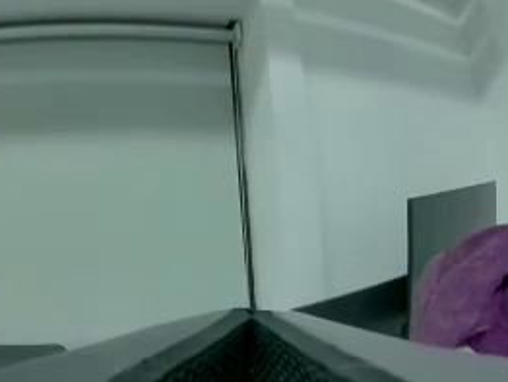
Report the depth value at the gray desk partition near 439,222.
511mm
